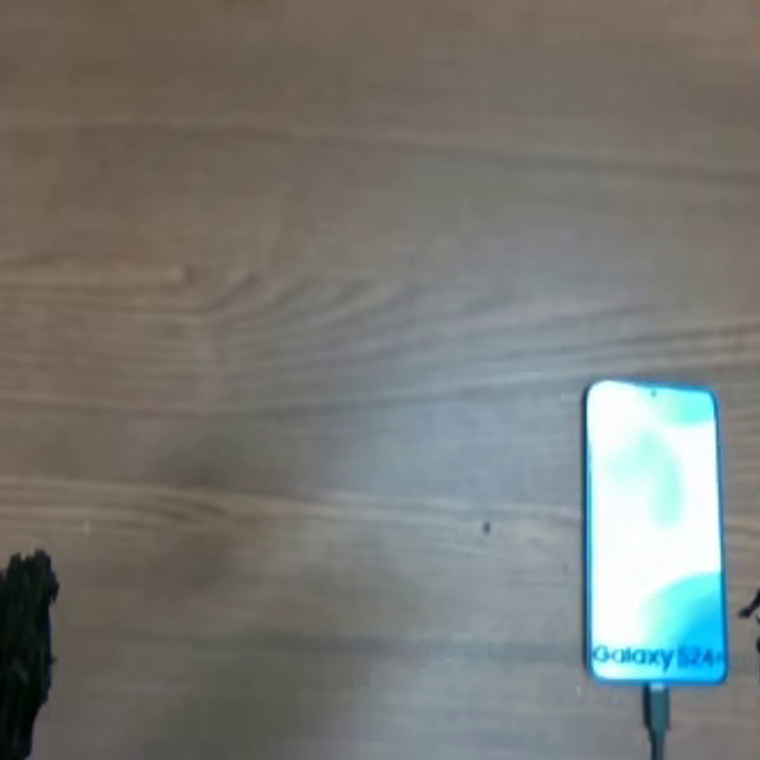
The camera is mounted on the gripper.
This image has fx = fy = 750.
my fingertips and the phone near <652, 423>: how far apart? In cm, please. approx. 35.0 cm
